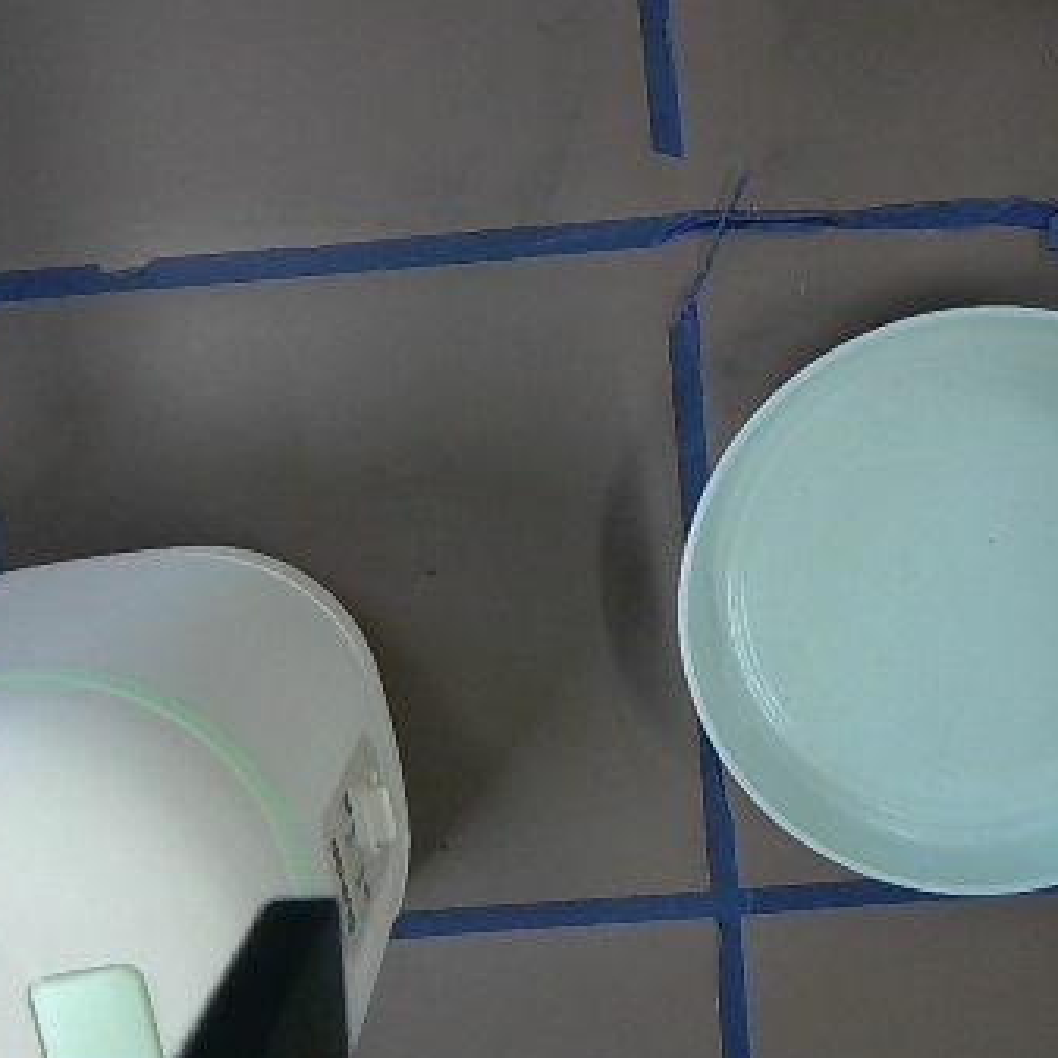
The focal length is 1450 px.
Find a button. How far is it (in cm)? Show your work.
Pixel: (92, 1015)
Edges: (42, 1041), (153, 1019)
Span in the image = sqrt((153 - 42)^2 + (1041 - 1019)^2) = 113 px
True span: about 2.5 cm
Depth = focal length * true span / span in the image = 1450 * 2.5 / 113 = 32.1 cm
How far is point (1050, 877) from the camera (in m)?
0.489
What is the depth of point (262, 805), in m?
0.347
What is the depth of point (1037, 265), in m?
0.476
